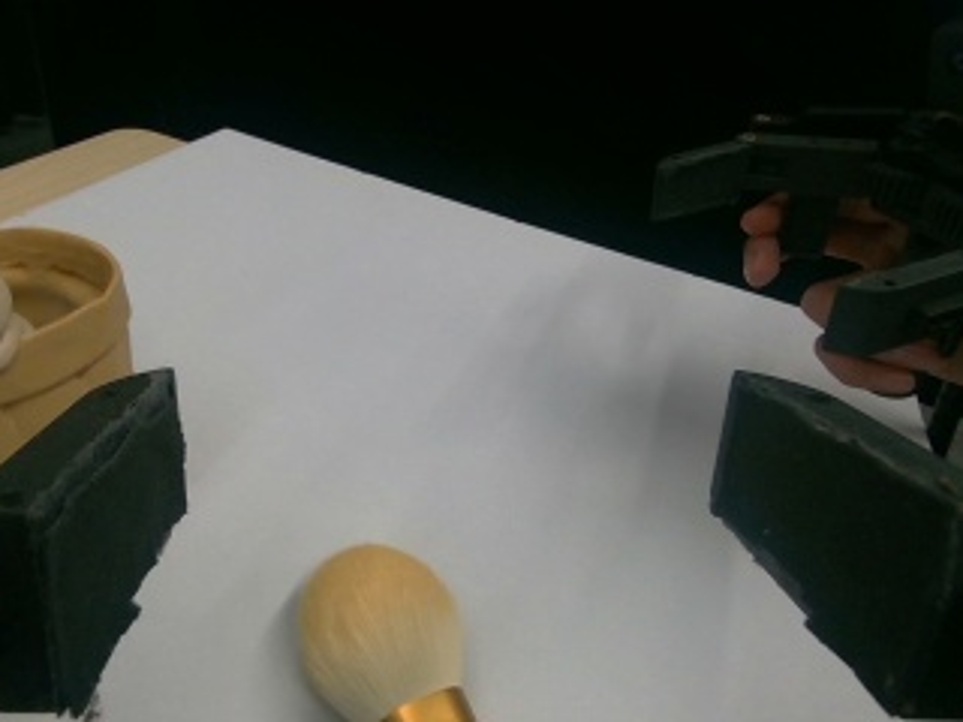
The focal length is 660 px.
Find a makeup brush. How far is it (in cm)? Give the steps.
Pixel: (380, 624)
Edges: (302, 633), (461, 633)
Size in pixels = 461 - 302 = 159 px
True size ≈ 4.6 cm
Depth = focal length * true size / size in pixels = 660 * 4.6 / 159 = 19.1 cm
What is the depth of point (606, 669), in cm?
21.3
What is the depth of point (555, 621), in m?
0.224
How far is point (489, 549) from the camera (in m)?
0.243
